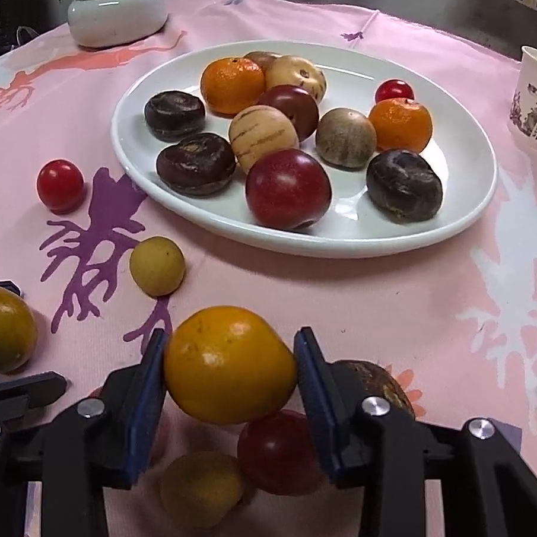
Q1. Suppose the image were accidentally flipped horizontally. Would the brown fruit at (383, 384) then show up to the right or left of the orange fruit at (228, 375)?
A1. Left

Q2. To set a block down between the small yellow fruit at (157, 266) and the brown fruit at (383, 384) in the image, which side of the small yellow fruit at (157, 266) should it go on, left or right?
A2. Right

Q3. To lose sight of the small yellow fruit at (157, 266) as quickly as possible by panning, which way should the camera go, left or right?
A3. Right

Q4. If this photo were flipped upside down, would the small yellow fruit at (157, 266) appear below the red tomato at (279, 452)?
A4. Yes

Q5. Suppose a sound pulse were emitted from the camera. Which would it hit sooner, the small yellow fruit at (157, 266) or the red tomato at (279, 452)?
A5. The red tomato

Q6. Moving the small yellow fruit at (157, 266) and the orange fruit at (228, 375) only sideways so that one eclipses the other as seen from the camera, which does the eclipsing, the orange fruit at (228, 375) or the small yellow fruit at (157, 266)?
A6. The orange fruit

